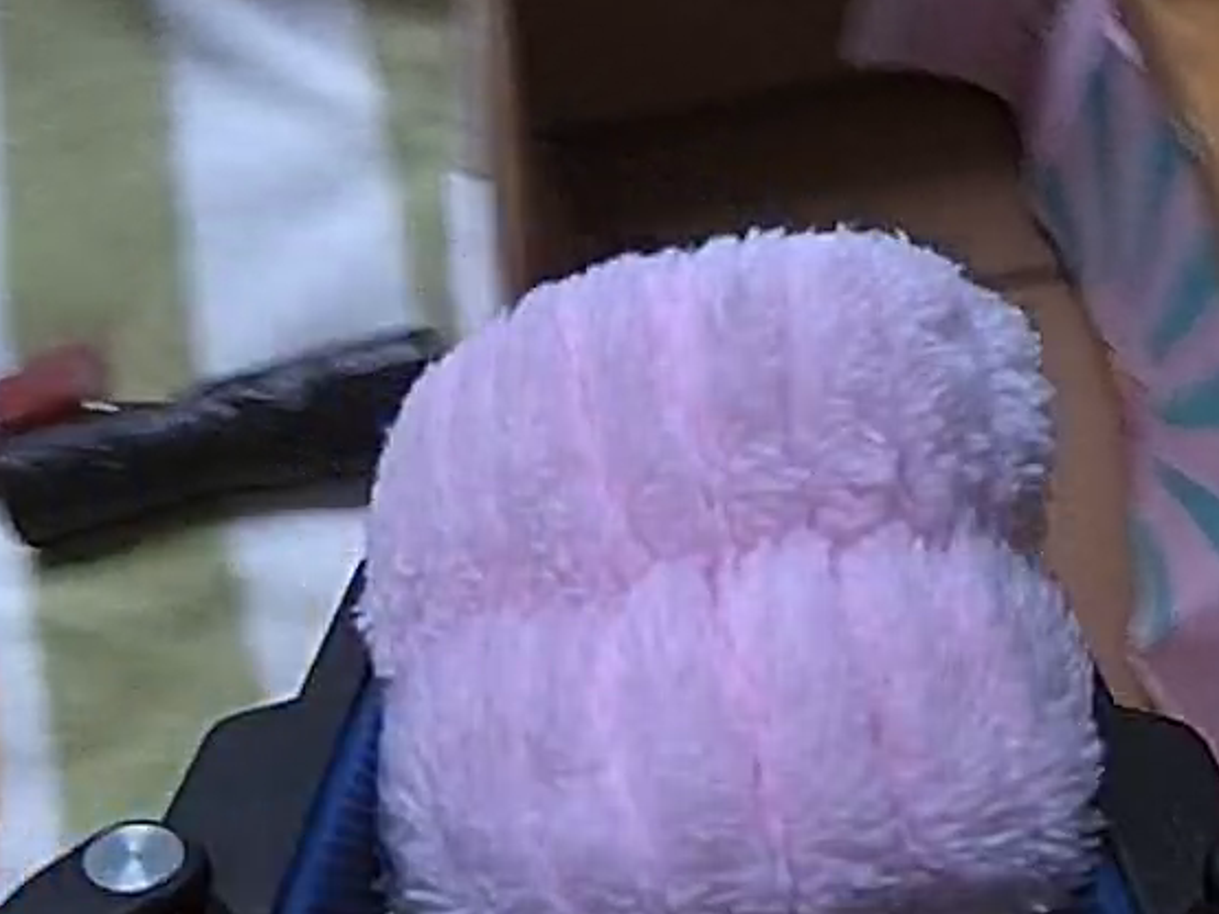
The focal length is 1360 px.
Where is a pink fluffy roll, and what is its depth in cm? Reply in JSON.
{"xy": [734, 666], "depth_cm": 8.9}
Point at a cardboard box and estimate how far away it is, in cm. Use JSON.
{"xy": [673, 93], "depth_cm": 41.7}
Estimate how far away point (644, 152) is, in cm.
41.6
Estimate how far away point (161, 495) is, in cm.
36.7
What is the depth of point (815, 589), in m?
0.09
